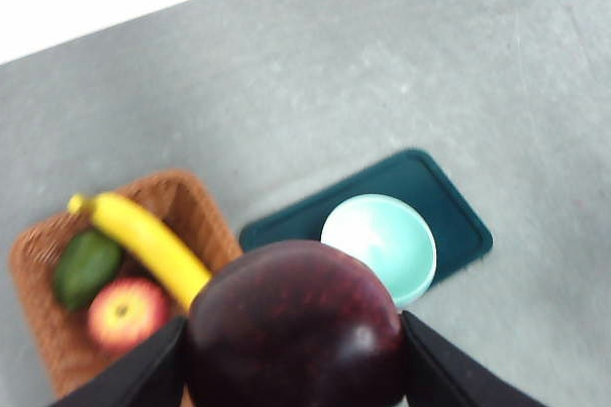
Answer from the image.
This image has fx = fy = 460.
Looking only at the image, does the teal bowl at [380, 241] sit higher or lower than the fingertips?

The teal bowl at [380, 241] is higher in the image.

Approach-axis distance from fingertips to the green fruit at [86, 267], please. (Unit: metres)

The green fruit at [86, 267]: 0.288 m.

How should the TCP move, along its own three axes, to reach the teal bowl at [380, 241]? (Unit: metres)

The hand-frame displacement from the fingertips to the teal bowl at [380, 241] is 0.096 m to the right, 0.141 m down and 0.380 m forward.

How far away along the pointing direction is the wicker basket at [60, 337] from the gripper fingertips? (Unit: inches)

9.8 in.

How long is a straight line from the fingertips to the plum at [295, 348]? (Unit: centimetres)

Estimated at 2.8 cm.

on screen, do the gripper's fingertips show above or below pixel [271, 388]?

In the shot, the gripper's fingertips are above pixel [271, 388].

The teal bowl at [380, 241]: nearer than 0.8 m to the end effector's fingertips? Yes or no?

yes

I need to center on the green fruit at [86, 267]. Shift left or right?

Should be left.

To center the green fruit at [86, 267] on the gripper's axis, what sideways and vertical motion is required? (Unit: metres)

Move the gripper 0.200 m to the left and 0.127 m down.

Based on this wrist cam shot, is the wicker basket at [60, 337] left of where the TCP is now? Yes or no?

yes

